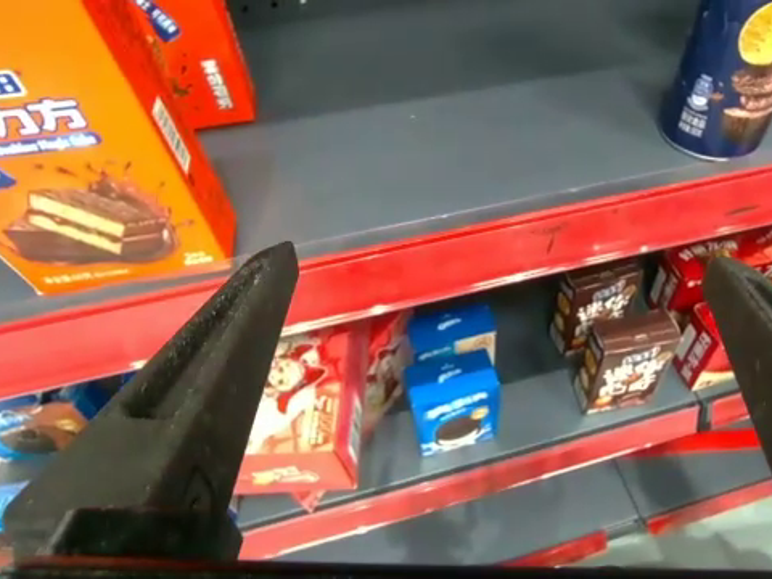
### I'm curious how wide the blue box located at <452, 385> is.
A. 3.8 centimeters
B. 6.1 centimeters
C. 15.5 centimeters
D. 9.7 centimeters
D. 9.7 centimeters

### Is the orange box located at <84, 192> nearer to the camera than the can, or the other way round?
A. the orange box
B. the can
A. the orange box

